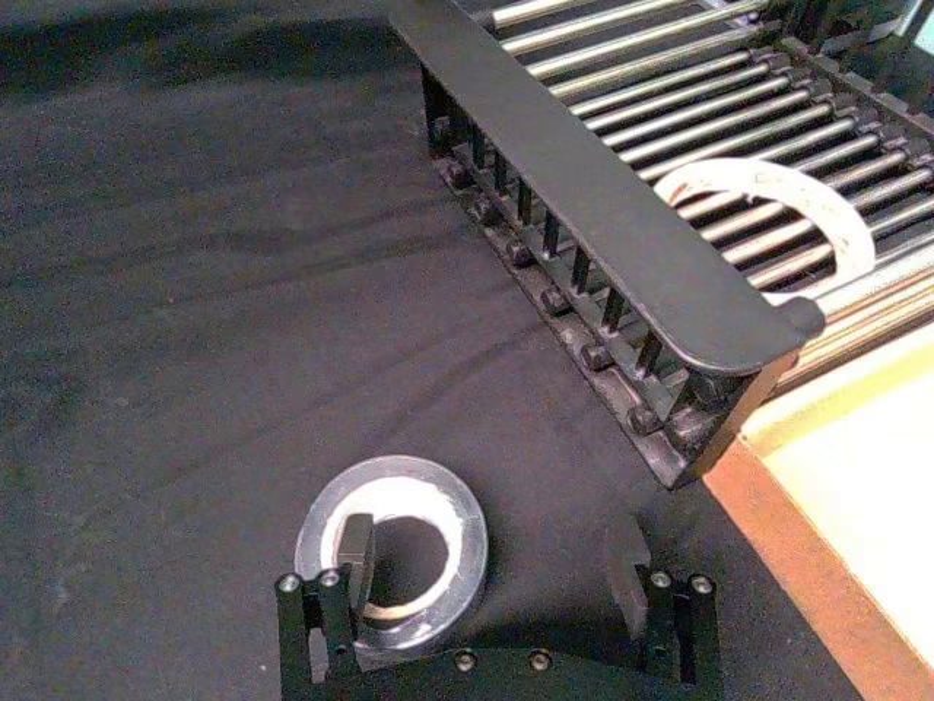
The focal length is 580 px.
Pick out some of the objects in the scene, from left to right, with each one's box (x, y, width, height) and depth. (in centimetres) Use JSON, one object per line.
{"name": "white ring", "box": [295, 456, 192, 207], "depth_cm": 19.0}
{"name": "black metal roller rack", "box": [387, 0, 543, 488], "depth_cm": 13.8}
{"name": "white ring", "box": [655, 158, 221, 147], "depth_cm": 24.9}

